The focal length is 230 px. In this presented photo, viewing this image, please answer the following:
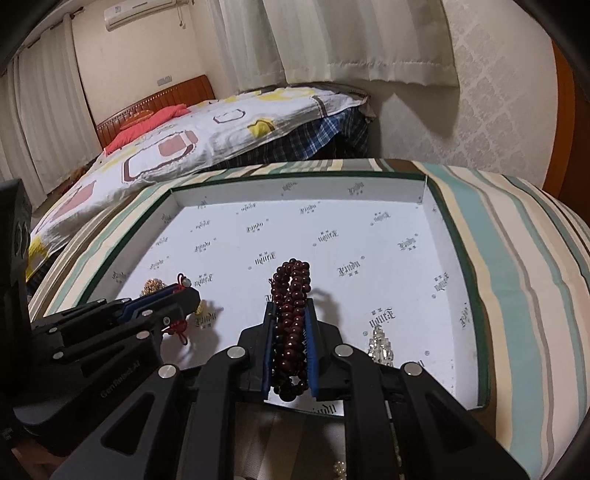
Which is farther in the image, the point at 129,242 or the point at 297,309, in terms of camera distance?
the point at 129,242

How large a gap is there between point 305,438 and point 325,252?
142 mm

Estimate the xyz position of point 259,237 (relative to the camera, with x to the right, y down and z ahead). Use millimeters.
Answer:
(-28, -15, 219)

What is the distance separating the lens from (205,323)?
160mm

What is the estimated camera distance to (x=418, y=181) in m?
0.194

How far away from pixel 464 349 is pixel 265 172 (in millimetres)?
326

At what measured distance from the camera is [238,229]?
0.236 meters

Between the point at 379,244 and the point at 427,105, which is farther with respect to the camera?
the point at 427,105

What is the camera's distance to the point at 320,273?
0.175m

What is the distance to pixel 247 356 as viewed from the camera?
0.072 metres

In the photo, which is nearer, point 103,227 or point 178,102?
point 103,227

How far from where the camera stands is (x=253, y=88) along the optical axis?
1.100m

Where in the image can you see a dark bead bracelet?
(291, 295)

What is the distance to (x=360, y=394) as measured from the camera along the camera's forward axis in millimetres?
54

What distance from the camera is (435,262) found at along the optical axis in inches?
6.17

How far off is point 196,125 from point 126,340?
2.681 feet

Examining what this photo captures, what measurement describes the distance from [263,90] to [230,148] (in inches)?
33.09

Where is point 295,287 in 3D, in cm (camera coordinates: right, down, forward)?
(0.4, 1.8, 11.7)
